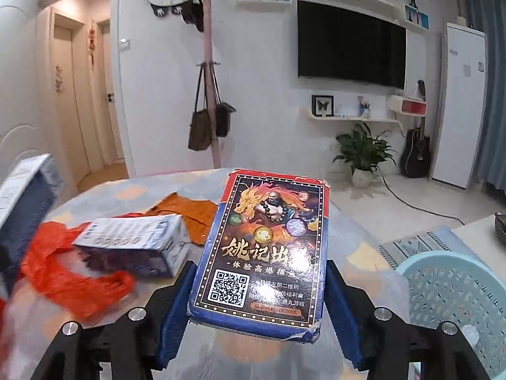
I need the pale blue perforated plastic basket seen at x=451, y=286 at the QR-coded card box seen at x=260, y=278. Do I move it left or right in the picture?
left
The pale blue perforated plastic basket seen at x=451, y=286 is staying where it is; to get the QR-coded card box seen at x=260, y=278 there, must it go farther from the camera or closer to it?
farther
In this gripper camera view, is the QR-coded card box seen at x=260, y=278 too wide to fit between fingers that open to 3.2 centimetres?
yes
